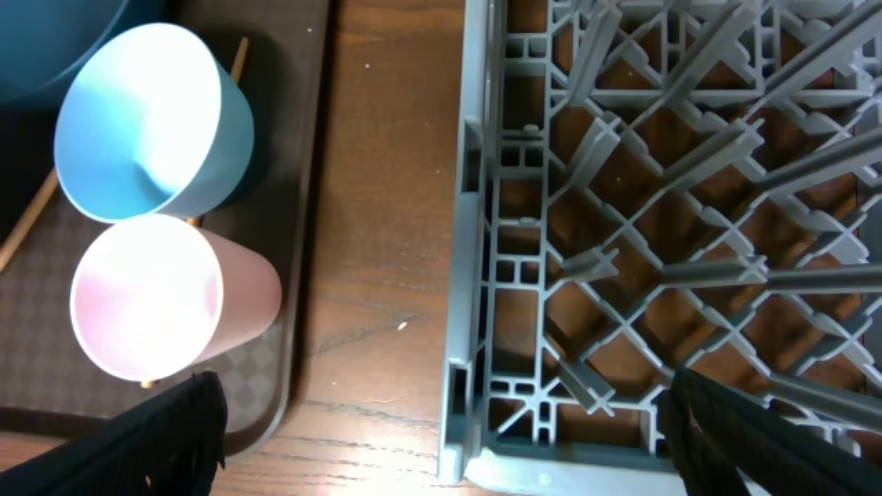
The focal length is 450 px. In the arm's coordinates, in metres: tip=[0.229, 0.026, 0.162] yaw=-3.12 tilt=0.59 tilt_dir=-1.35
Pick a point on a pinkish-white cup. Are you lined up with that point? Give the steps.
Pinkish-white cup: at (175, 294)
Where the gripper would land: (463, 367)
Gap right in the picture ≈ -0.169 m
Gap up in the picture ≈ 0.030 m
Picture right, in the arm's axes = (cos(yaw), sin(yaw)) = (cos(-3.12), sin(-3.12)) = (-1.000, -0.022)
Picture up, in the arm's axes = (-sin(yaw), cos(yaw)) = (0.022, -1.000)
Move = gap right × picture right + gap up × picture up = -0.169 × (-1.000, -0.022) + 0.030 × (0.022, -1.000) = (0.170, -0.026) m
Goal = tip + move = (0.229, 0.026) + (0.170, -0.026) = (0.399, 0.000) m
Distance to move = √(0.170² + (-0.026)²) = 0.172 m
Lined up (within 0.02 m)? 0.172 ≥ 0.02, so no
